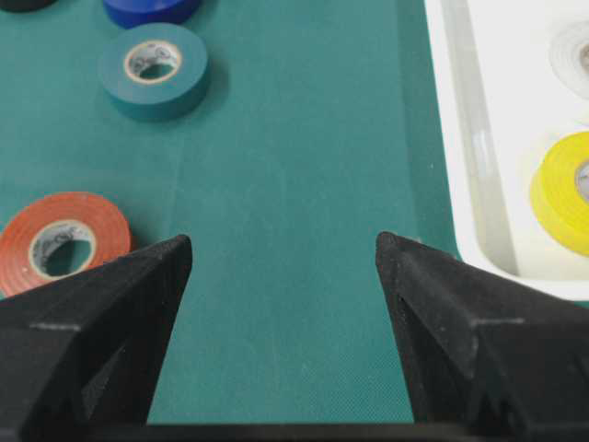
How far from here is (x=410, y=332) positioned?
0.444 feet

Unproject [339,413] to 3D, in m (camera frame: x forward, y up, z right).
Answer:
(0.296, -0.091, 0.024)

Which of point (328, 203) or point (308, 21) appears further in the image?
point (308, 21)

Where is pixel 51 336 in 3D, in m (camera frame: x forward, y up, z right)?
(0.088, -0.016, -0.035)

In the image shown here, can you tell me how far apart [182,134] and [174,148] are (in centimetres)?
1.1

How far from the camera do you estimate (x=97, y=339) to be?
9.6 cm

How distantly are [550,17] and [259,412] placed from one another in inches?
13.07

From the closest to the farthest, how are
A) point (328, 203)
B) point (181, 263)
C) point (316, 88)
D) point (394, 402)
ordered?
1. point (181, 263)
2. point (394, 402)
3. point (328, 203)
4. point (316, 88)

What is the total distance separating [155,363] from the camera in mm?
137

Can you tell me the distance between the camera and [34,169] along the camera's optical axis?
367mm

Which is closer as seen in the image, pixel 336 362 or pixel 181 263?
pixel 181 263

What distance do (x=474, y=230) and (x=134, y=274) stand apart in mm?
216

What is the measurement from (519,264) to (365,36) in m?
0.189

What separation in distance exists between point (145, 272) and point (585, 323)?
3.23 inches

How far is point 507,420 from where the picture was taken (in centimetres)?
8.4

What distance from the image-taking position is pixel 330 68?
0.400 metres

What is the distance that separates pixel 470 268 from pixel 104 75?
31.8 centimetres

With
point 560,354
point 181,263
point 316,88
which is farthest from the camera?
point 316,88

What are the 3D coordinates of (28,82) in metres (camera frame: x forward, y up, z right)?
(0.400, 0.099, -0.176)

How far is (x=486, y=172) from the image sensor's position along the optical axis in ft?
1.174

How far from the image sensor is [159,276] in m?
0.135

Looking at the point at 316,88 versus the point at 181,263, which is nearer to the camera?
the point at 181,263

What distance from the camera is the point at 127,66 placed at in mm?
381
